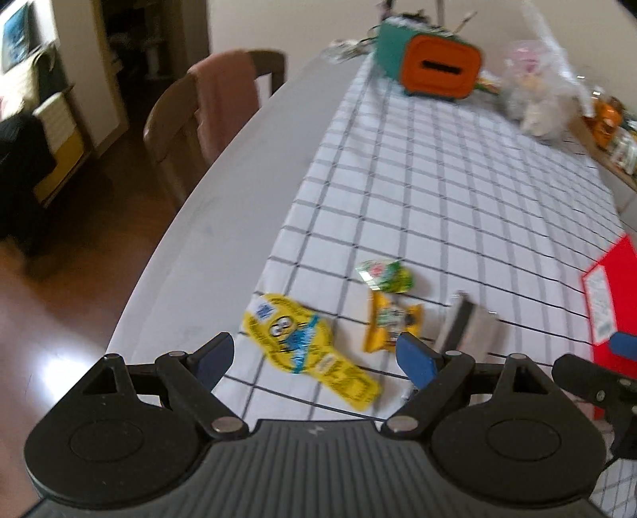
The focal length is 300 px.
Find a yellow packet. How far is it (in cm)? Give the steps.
Location: (295, 338)
Endpoints: (294, 373), (330, 331)
Apparent span = √((330 - 294)² + (373 - 331)²) = 55 px
Actual span ≈ 4.4 cm
Depth = focal length × actual span / apparent span = 300 × 4.4 / 55 = 24.0 cm
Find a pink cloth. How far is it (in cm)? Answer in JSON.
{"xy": [226, 89], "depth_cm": 53.3}
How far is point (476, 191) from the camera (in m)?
0.364
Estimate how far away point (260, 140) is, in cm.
38.3
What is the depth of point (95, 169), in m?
1.443
